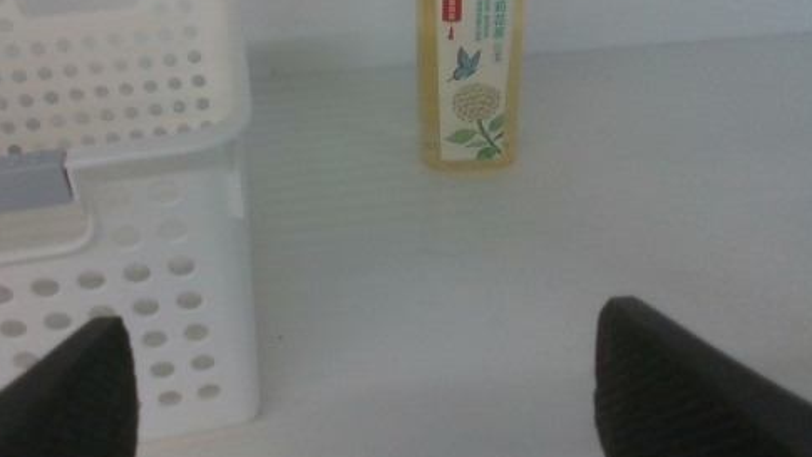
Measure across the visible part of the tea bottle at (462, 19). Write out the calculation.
Physical size ≈ 5.8 cm
Edge pixels: (417, 19), (523, 19)
Size in pixels = 523 - 417 = 106 px
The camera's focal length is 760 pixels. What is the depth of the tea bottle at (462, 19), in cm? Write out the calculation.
Depth = focal length * physical size / size in pixels = 760 * 5.8 / 106 = 41.6 cm
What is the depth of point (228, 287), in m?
0.261
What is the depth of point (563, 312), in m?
0.355
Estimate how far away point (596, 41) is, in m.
0.622
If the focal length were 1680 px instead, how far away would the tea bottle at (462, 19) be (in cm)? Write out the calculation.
Depth = focal length * physical size / size in pixels = 1680 * 5.8 / 106 = 91.9 cm
